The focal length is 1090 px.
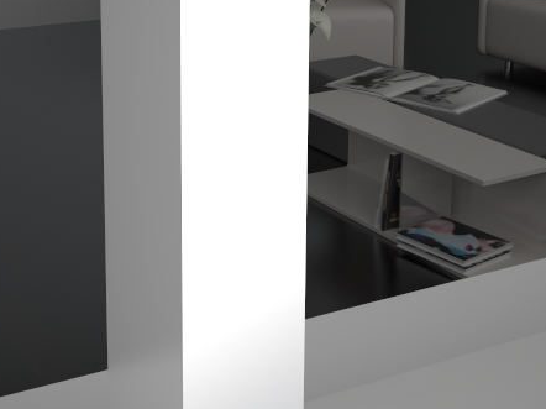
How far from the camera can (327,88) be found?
4179mm

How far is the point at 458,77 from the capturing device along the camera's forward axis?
5.42 metres

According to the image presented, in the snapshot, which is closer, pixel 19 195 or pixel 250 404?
pixel 250 404

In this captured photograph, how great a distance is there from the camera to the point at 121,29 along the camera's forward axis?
2.06 ft

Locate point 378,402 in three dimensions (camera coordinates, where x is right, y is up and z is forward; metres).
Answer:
(0.07, -0.14, 0.84)

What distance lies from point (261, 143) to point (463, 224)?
9.74ft

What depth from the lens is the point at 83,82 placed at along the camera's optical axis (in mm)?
5220

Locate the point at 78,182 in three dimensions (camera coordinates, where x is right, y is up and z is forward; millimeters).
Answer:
(-699, 76, 3930)

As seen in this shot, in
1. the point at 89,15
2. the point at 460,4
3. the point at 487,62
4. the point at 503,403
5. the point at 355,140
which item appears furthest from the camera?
the point at 460,4

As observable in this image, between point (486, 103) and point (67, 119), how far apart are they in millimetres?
1808

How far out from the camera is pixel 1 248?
3.37m

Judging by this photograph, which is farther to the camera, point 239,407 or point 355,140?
point 355,140

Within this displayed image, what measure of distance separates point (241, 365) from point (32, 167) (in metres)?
3.53

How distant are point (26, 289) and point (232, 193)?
8.55ft

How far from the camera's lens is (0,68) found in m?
5.45

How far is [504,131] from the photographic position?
353cm

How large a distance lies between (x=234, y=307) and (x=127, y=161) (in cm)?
10

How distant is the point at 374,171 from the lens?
3.98 meters

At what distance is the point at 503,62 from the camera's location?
572 centimetres

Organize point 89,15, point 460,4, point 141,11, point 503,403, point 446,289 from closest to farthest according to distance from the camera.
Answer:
point 141,11 < point 503,403 < point 446,289 < point 89,15 < point 460,4

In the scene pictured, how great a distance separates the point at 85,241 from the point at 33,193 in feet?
1.56

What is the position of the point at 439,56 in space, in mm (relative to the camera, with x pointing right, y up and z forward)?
(883, 785, 5826)
